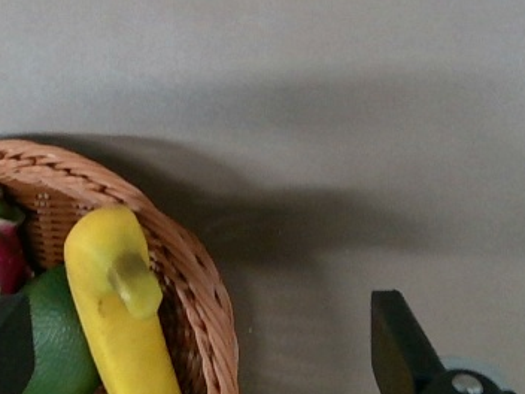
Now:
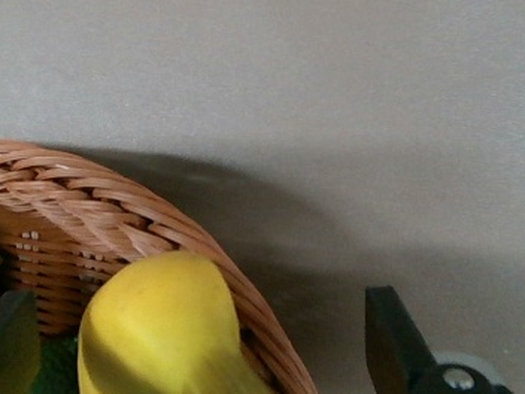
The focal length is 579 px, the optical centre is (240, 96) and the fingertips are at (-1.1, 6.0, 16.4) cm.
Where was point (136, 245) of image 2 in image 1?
[102, 200]
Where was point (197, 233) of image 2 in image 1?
[131, 192]
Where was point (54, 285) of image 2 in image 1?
[63, 228]
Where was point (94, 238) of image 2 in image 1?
[82, 196]
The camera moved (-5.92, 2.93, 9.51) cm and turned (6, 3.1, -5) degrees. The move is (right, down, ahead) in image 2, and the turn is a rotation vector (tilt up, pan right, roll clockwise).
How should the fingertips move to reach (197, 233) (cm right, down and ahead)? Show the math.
Same point in image 1: (131, 192)
Lens distortion: small
With the camera's turn undone = (131, 192) rotated by (-6, -3.1, 5) degrees = (84, 245)
Shift in x = 84 − 197 = -113 px
Pixels from centre = 84 − 240 = -156 px
Depth = (focal length × move right − pixels from centre × move ahead) ÷ shift = (579 × (-5.92) − (-156) × 9.51) ÷ (-113) = (-3427.68 − (-1483.56)) ÷ (-113) = -1944.12 ÷ (-113) = 17.2 cm
Right of the camera = (x − centre x) × depth ÷ focal length = (197 − 240) × 17.2 ÷ 579 = -1.3 cm
Down from the camera = (y − centre y) × depth ÷ focal length = (233 − 96) × 17.2 ÷ 579 = 4.1 cm
Offset = (right, down, depth) − fingertips = (-1.3, 4.1, 17.2) − (-1.1, 6.0, 16.4) = (-0.2, -1.9, 0.8) cm
If I closed now, would that point be between the fingertips? maybe
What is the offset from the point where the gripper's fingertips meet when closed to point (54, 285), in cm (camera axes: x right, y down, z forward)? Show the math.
Same point in image 1: (63, 228)
Lens distortion: small
With the camera's turn undone = (63, 228) rotated by (-6, -3.1, 5) degrees = (8, 278)
Shift in x = 8 − 54 = -46 px
Pixels from centre = 8 − 240 = -232 px
Depth = (focal length × move right − pixels from centre × move ahead) ÷ shift = (579 × (-5.92) − (-232) × 9.51) ÷ (-46) = (-3427.68 − (-2206.32)) ÷ (-46) = -1221.36 ÷ (-46) = 26.6 cm
Right of the camera = (x − centre x) × depth ÷ focal length = (54 − 240) × 26.6 ÷ 579 = -8.5 cm
Down from the camera = (y − centre y) × depth ÷ focal length = (285 − 96) × 26.6 ÷ 579 = 8.7 cm
Offset = (right, down, depth) − fingertips = (-8.5, 8.7, 26.6) − (-1.1, 6.0, 16.4) = (-7.4, 2.7, 10.2) cm
If I closed now, would that point be between the fingertips? no
